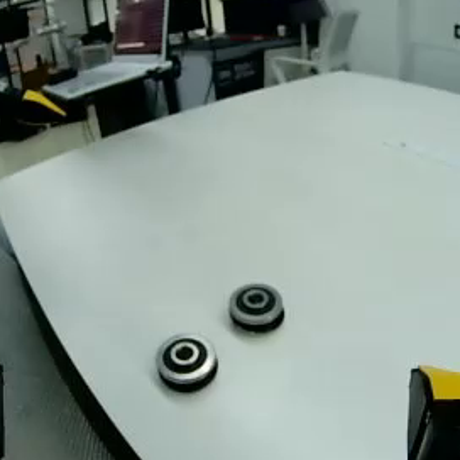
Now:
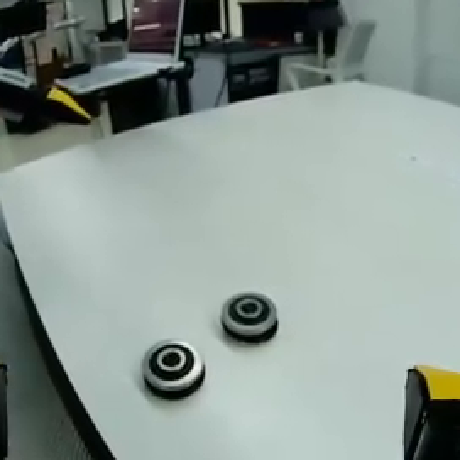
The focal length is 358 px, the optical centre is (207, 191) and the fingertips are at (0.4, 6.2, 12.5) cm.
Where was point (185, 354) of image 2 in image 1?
[197, 347]
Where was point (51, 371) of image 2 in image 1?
[62, 370]
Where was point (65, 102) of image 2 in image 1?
[40, 101]
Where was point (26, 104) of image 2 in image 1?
[2, 107]
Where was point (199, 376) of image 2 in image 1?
[212, 369]
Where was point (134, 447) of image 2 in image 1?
[155, 442]
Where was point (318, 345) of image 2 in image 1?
[323, 335]
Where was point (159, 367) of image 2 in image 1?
[173, 361]
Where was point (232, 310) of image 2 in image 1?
[239, 301]
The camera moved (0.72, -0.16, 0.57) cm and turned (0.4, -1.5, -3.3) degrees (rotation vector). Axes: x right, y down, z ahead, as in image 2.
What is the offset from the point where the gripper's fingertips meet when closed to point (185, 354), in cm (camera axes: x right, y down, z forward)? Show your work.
In image 1: (197, 347)
Lens distortion: noticeable, but triangulation still works here
Without the rotation = (197, 347) rotated by (-0.4, 1.5, 3.3) degrees = (197, 349)
Shift in x = 197 - 185 = 12 px
Pixels from centre = 197 - 207 = -10 px
Depth = (focal length * move right - pixels from centre * move ahead) / shift = (358 * 0.72 - (-10) * 0.57) / 12 = (257.76 - (-5.7)) / 12 = 263.46 / 12 = 22.0 cm
Right of the camera ~ -1.5 cm
Down from the camera ~ 10.8 cm
From the fingertips = (right, down, depth) - fingertips = (-1.5, 10.8, 22.0) - (0.4, 6.2, 12.5) = (-1.9, 4.6, 9.5) cm
If I closed now, would that point be between the fingertips? no
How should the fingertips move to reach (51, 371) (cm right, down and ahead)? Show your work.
In image 1: (62, 370)
Lens distortion: too large to triangulate
Estimated depth ~ 24.5 cm
Right of the camera ~ -12.7 cm
Down from the camera ~ 14.6 cm
From the fingertips = (right, down, depth) - fingertips = (-12.7, 14.6, 24.5) - (0.4, 6.2, 12.5) = (-13.1, 8.4, 12.0) cm
If I closed now, would that point be between the fingertips? no
